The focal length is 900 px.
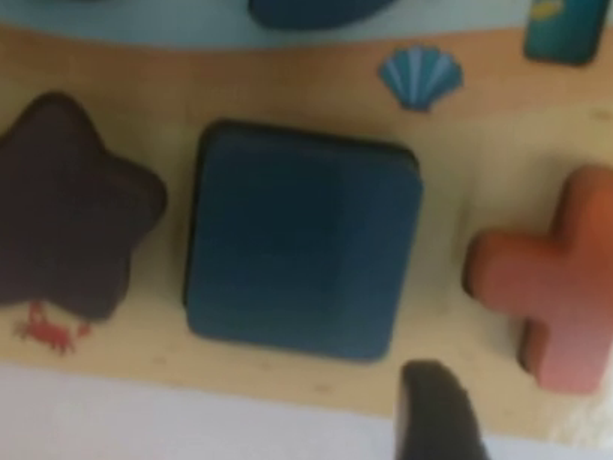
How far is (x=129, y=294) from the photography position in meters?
0.149

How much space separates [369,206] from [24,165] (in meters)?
0.052

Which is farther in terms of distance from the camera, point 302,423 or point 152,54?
point 302,423

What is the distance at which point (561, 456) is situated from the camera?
0.164 m

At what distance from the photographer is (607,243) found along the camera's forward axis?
0.138 meters

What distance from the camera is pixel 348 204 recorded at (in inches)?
5.38

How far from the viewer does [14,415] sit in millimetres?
159

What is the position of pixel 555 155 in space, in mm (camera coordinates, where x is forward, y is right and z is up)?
(140, 38, 11)

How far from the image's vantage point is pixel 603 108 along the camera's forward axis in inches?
5.45

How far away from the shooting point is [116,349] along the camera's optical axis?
15.2cm

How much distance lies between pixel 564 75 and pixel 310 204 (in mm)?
42

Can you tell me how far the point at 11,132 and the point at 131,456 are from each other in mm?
64

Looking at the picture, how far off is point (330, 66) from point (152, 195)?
33 mm

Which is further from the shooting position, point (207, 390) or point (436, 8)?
point (207, 390)

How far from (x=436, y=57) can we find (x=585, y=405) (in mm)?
65

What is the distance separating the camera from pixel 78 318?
14.4cm

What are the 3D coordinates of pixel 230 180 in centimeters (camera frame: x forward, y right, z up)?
(13.5, -1.1, 0.7)

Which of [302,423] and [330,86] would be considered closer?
[330,86]

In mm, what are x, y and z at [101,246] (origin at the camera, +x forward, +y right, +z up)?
(139, -32, -3)

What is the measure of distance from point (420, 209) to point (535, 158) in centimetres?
1.9

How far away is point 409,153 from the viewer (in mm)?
138
